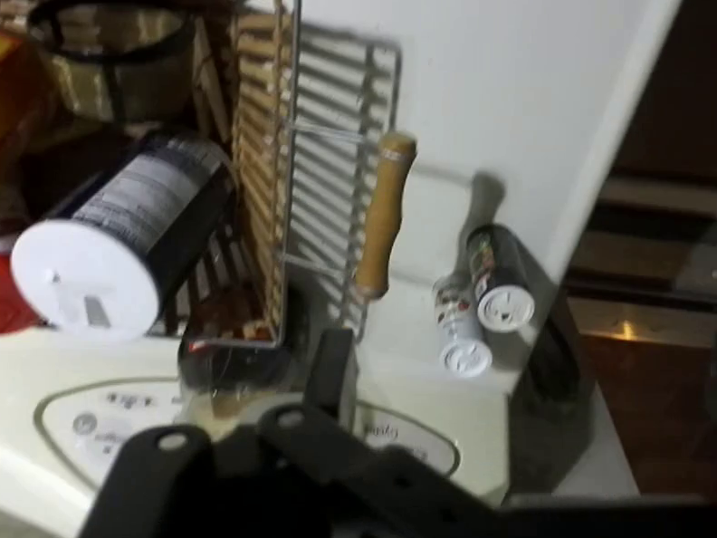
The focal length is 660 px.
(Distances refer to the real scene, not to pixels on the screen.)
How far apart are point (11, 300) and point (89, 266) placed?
0.236 ft

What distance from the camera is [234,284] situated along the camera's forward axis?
52.7 cm

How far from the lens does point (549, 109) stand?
49.3 centimetres

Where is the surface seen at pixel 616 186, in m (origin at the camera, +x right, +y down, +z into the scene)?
(0.589, -0.189, 1.473)

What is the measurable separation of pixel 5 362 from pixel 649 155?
4.390 feet

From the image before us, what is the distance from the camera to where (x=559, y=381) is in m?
1.09

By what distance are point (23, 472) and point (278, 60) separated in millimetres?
391

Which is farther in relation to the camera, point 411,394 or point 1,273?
point 411,394

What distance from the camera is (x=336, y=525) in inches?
3.81

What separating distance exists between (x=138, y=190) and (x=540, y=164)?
11.85 inches

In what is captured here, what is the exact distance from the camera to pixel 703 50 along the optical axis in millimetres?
1324

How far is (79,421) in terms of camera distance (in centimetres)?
56.3

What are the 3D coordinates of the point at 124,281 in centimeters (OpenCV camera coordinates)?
(-13.5, 0.7, 39.9)

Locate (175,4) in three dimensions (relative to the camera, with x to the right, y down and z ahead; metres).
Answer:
(-0.120, -0.174, 0.449)

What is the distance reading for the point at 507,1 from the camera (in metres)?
0.45

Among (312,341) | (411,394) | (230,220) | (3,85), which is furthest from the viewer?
(411,394)

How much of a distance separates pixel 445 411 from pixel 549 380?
1.757 feet

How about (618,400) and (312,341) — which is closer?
(312,341)

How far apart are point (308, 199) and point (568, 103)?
22.0cm

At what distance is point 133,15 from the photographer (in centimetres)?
45.3

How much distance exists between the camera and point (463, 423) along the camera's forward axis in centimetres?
61.2

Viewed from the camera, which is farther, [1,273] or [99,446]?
[99,446]

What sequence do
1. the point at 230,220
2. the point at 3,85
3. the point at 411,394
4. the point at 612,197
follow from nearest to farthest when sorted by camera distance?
the point at 3,85 → the point at 230,220 → the point at 411,394 → the point at 612,197
